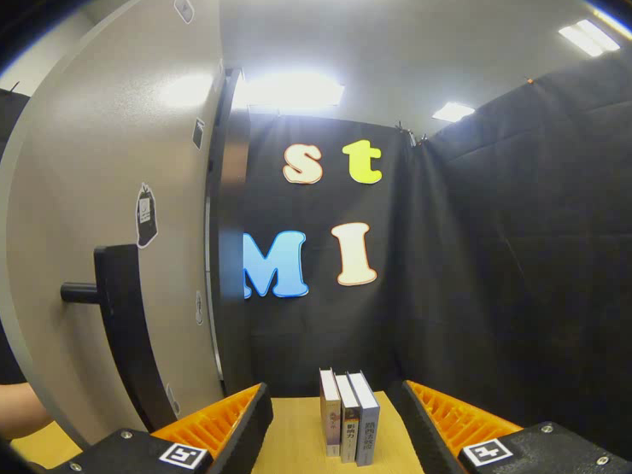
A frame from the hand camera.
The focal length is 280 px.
what is distance between the spot at (181, 340) and the spot at (390, 201)
A: 122.1 cm
B: 178.6 cm

A

I'd like the distance from the camera to the spot at (181, 340).
A: 25.6 cm
B: 78.8 cm
C: 44.9 cm
D: 14.6 cm

A

Work out how far the spot at (182, 155) is from the camera's viewpoint.
A: 3.1 cm
B: 28.2 cm
C: 13.6 cm
D: 6.5 cm

B

